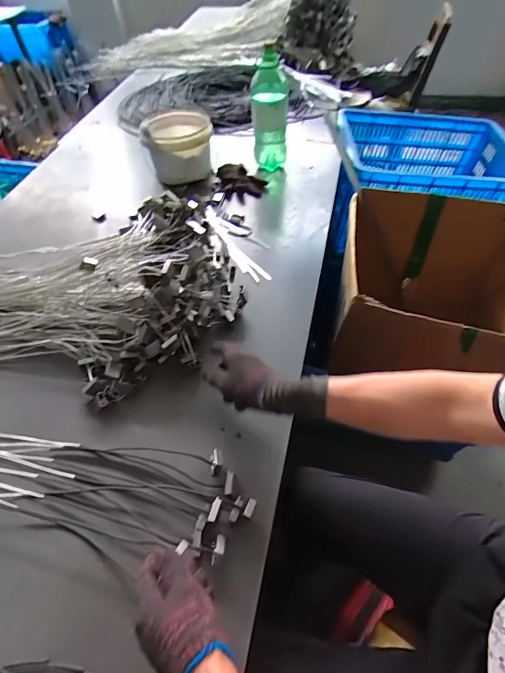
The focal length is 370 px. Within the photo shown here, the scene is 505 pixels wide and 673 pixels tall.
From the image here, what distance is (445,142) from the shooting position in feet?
4.910

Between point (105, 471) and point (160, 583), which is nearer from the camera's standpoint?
point (160, 583)

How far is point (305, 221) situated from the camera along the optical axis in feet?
3.496

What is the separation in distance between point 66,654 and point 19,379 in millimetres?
488

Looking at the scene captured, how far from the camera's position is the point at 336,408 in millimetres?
494

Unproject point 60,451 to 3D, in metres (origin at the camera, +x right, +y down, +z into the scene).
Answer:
(-0.333, 0.200, 0.637)

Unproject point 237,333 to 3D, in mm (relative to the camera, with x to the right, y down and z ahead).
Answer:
(-34, -6, 797)

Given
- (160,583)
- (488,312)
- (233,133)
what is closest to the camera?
(160,583)

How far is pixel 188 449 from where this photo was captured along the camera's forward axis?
0.631 m

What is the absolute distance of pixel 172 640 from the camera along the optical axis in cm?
34.0

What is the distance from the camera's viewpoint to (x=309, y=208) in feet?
3.551

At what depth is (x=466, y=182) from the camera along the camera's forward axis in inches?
46.21

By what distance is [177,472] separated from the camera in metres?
0.598

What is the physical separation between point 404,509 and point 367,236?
0.791 m

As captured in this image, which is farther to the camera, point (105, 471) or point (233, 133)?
point (233, 133)

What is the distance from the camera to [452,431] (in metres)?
0.426

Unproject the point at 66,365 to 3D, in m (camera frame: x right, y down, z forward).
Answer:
(-0.379, 0.060, 0.748)

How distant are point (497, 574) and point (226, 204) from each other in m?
1.034

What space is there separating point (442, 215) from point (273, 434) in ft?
2.885

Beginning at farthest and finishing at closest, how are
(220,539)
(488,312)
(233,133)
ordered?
1. (233,133)
2. (488,312)
3. (220,539)

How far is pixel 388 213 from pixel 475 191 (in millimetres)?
376

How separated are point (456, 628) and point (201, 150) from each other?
1.272 metres

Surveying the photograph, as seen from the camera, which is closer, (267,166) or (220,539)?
(220,539)
